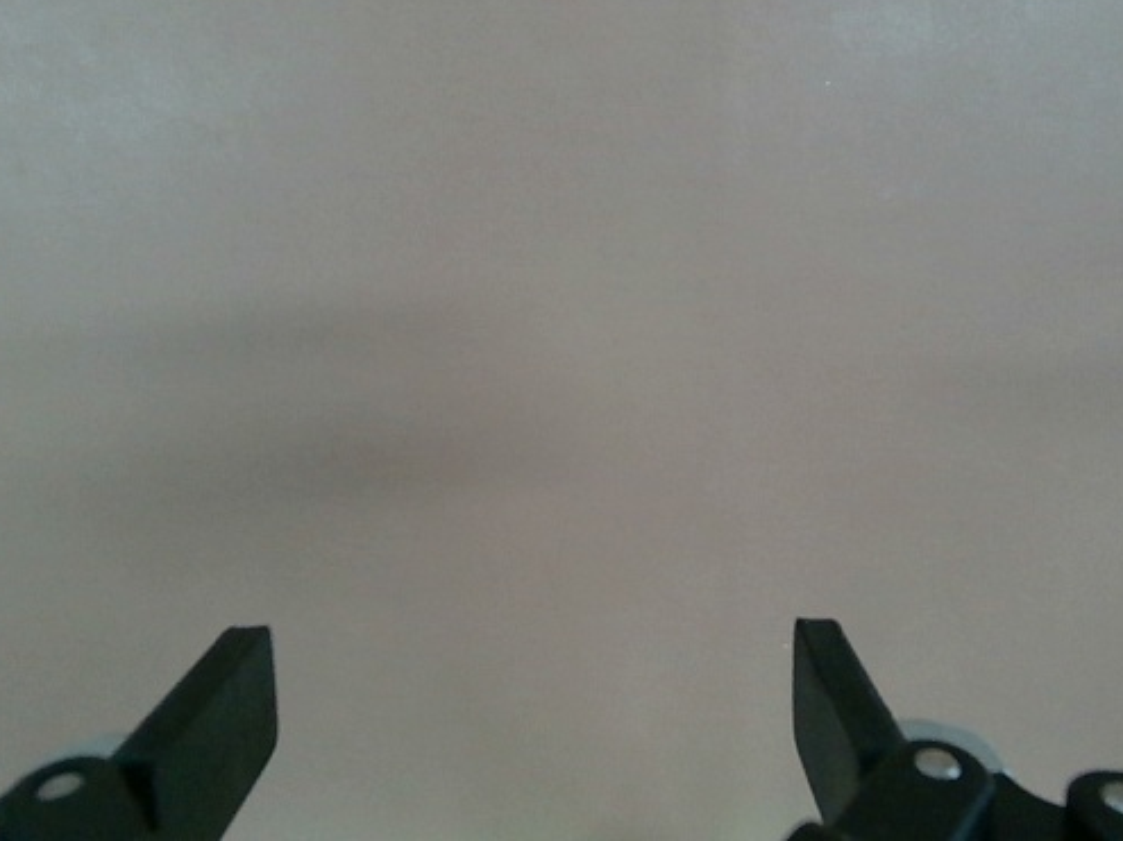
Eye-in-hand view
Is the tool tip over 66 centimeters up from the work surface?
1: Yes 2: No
2
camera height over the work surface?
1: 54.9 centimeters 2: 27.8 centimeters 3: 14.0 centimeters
1
